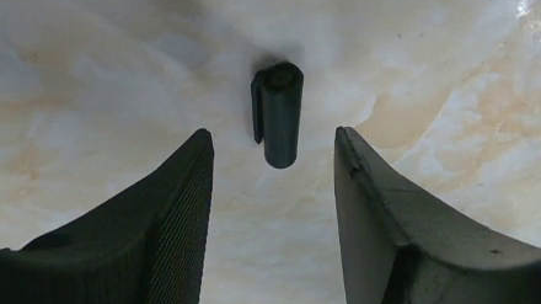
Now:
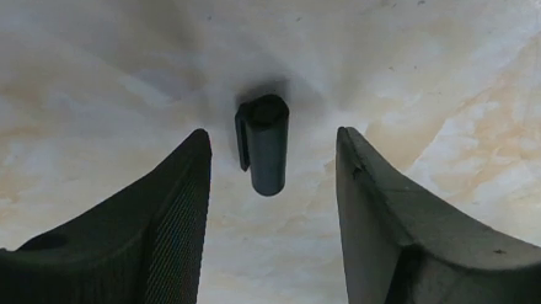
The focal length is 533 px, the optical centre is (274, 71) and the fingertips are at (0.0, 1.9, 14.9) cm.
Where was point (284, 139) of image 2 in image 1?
[297, 109]
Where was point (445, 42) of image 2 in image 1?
[450, 9]
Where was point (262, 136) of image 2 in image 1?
[278, 99]
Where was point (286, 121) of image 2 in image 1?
[300, 90]
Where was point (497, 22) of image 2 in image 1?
out of view
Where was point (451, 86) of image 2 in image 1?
[456, 56]
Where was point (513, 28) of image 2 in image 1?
out of view
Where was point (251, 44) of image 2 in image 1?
[266, 11]
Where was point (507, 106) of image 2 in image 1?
[508, 78]
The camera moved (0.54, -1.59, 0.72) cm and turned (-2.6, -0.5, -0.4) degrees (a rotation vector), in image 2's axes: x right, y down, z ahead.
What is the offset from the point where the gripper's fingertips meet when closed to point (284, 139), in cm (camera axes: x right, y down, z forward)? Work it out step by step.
Match in image 1: (297, 109)
Lens distortion: small
With the camera's turn undone = (297, 109) rotated by (2.6, 0.5, 0.4) degrees = (301, 85)
Parallax in y = 85 − 139 = -54 px
Pixels from centre = 85 − 71 = 14 px
Depth = (focal length × move down − pixels from centre × move ahead) ÷ parallax = (533 × (-1.59) − 14 × 0.72) ÷ (-54) = (-847.47 − 10.08) ÷ (-54) = -857.55 ÷ (-54) = 15.9 cm
Right of the camera = (x − centre x) × depth ÷ focal length = (284 − 274) × 15.9 ÷ 533 = 0.3 cm
Down from the camera = (y − centre y) × depth ÷ focal length = (139 − 71) × 15.9 ÷ 533 = 2.0 cm
Offset = (right, down, depth) − fingertips = (0.3, 2.0, 15.9) − (0.0, 1.9, 14.9) = (0.3, 0.1, 1.0) cm
Between the fingers? maybe
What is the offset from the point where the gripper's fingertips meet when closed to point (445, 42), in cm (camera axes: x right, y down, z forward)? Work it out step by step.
Match in image 1: (450, 9)
Lens distortion: small
With the camera's turn undone = (450, 9) rotated by (2.6, 0.5, 0.4) degrees = (457, -15)
Parallax in y = -15 − 42 = -57 px
Pixels from centre = -15 − 71 = -86 px
Depth = (focal length × move down − pixels from centre × move ahead) ÷ parallax = (533 × (-1.59) − (-86) × 0.72) ÷ (-57) = (-847.47 − (-61.92)) ÷ (-57) = -785.55 ÷ (-57) = 13.8 cm
Right of the camera = (x − centre x) × depth ÷ focal length = (445 − 274) × 13.8 ÷ 533 = 4.4 cm
Down from the camera = (y − centre y) × depth ÷ focal length = (42 − 71) × 13.8 ÷ 533 = -0.8 cm
Offset = (right, down, depth) − fingertips = (4.4, -0.8, 13.8) − (0.0, 1.9, 14.9) = (4.4, -2.7, -1.1) cm
Between the fingers? no
